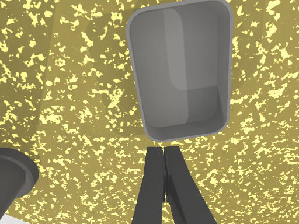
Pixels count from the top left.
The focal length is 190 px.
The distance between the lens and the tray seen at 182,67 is 0.246m.
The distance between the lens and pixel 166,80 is 0.253m.
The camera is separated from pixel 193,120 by 0.281m.
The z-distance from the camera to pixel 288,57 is 0.250m.
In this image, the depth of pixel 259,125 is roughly 0.294m.
